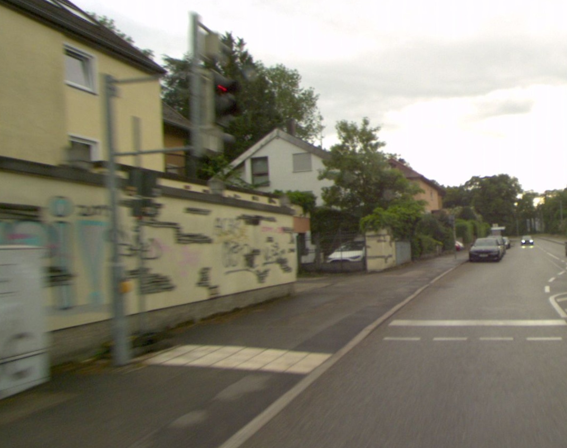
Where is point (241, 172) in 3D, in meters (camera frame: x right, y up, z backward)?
(-2.34, 3.53, -36.47)

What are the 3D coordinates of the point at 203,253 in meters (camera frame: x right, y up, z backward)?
(-1.22, -0.53, -9.29)

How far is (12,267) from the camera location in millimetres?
5663

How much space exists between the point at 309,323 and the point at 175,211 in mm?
3015

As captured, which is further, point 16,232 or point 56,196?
point 56,196

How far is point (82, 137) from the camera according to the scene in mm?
17188

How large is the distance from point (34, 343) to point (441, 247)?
33456 millimetres

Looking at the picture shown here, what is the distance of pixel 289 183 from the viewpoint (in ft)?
118

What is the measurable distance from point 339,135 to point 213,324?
20.3 m

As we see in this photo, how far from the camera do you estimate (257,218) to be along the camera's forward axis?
1114cm

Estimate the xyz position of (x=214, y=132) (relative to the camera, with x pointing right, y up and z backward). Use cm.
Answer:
(-65, 101, -592)

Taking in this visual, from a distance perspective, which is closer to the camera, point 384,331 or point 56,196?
point 56,196

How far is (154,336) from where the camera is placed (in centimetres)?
804

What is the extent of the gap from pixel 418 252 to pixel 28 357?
2369cm

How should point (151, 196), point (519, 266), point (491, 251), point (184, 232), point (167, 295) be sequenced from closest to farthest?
point (151, 196)
point (167, 295)
point (184, 232)
point (519, 266)
point (491, 251)

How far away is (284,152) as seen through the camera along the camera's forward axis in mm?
36254

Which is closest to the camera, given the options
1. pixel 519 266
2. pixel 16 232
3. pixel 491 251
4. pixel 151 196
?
pixel 16 232

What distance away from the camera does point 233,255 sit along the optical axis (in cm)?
1013

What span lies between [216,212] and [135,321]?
2693 mm

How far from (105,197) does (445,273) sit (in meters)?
14.7

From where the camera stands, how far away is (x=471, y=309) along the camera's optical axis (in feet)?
33.3

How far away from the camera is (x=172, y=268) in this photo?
850cm

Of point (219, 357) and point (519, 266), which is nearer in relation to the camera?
point (219, 357)
